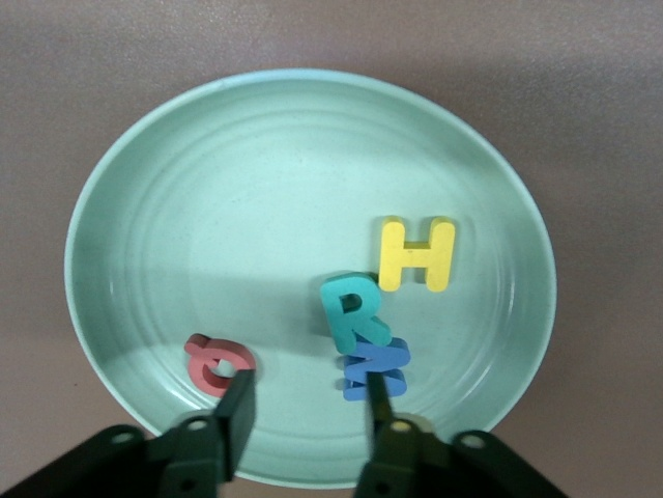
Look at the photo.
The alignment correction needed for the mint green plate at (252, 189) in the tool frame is 2 cm left and 9 cm up.
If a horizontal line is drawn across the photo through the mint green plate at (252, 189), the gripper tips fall below it.
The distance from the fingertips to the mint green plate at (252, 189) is 9 cm.
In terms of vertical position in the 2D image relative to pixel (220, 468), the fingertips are further up.
